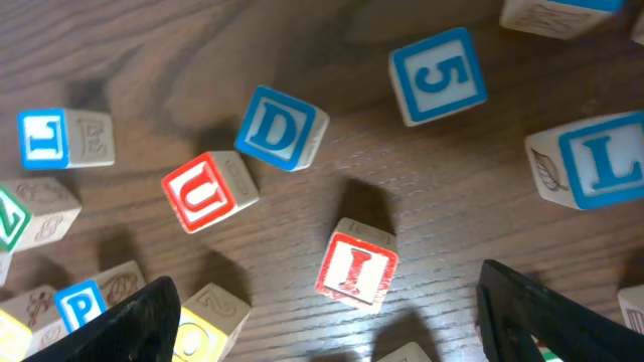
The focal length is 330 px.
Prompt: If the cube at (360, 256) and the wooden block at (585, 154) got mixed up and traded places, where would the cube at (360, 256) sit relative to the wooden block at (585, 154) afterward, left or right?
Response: right

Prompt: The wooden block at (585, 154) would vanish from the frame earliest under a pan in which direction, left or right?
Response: left

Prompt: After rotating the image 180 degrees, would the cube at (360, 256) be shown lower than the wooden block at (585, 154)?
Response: no

